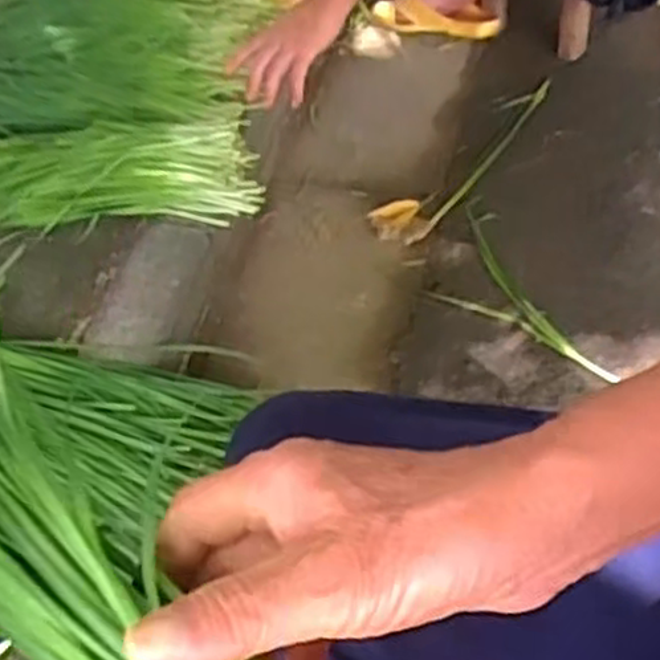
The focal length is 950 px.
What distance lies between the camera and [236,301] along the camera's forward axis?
116.4cm

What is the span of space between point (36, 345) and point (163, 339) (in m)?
0.137

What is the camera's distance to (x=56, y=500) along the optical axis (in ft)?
1.039

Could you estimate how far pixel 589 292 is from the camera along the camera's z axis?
1.149 m

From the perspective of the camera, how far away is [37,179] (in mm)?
1140

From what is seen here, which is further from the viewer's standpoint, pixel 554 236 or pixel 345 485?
pixel 554 236

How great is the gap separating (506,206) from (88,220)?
1.745ft

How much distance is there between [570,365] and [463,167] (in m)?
0.362

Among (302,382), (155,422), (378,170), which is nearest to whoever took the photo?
(155,422)

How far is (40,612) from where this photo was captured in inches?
12.06

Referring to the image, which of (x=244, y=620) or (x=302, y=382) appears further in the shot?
(x=302, y=382)

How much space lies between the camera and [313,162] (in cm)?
131.2

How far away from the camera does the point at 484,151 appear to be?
1312 millimetres

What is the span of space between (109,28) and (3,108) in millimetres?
177

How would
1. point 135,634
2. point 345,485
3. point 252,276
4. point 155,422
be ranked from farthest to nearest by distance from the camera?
point 252,276
point 155,422
point 345,485
point 135,634

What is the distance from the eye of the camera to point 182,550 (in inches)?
13.05

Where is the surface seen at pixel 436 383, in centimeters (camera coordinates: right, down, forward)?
(12.3, 6.2, 109.7)

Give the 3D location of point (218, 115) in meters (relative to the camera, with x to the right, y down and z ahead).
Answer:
(-0.142, -0.272, 1.202)

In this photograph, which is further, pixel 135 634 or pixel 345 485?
pixel 345 485

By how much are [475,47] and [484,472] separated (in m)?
1.228

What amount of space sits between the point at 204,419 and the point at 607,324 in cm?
49.2

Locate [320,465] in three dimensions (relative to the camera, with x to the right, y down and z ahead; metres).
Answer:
(-0.003, 0.043, 0.300)

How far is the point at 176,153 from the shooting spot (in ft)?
3.704
